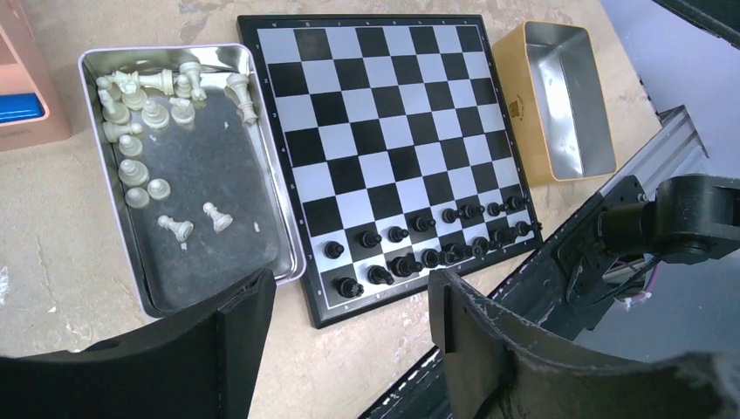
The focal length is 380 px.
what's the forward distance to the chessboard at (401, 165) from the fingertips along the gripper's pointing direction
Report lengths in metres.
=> About 0.205 metres
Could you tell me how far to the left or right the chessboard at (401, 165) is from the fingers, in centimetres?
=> Right by 3.4 centimetres
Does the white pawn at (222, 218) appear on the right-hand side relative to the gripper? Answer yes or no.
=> No
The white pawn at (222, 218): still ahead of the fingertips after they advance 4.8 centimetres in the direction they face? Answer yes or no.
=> Yes
